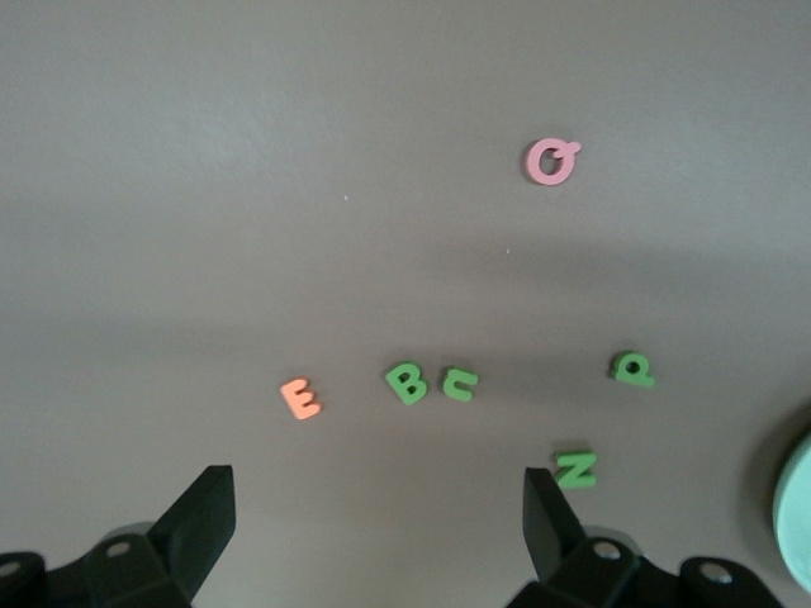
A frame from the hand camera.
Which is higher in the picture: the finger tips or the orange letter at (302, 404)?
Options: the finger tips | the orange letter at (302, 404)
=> the orange letter at (302, 404)
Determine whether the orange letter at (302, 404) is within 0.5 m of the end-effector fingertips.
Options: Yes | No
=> Yes
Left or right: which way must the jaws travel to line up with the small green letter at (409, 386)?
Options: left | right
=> right
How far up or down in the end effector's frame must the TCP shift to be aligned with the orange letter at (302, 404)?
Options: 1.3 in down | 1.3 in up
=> 1.3 in down
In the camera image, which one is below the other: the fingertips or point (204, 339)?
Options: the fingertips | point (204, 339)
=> the fingertips
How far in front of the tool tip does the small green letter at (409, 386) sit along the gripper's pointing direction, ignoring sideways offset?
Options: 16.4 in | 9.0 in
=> 9.0 in
